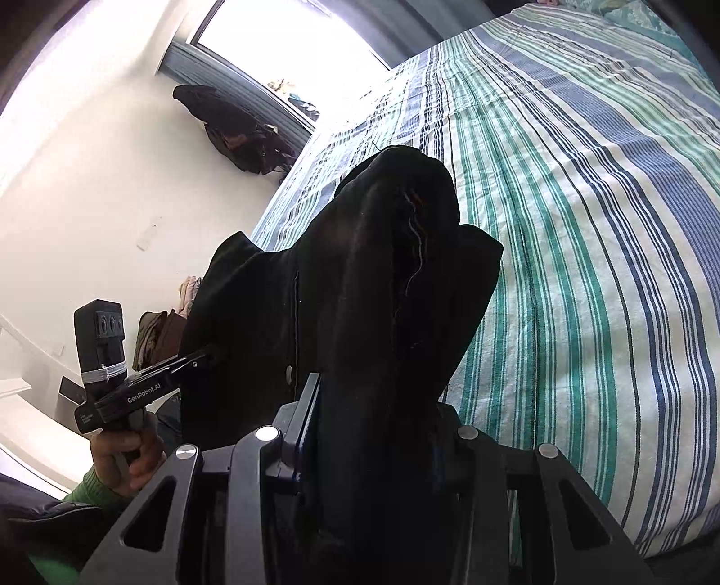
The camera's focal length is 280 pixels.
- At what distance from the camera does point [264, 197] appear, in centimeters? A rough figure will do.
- approx. 248cm
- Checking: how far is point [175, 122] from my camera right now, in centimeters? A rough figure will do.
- approx. 172cm
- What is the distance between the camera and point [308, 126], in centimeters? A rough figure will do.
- approx. 241cm
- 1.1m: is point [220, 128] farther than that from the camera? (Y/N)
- Y
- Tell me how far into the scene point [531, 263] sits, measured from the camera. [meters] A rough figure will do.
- approx. 0.18m
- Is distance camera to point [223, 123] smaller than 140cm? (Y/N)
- N
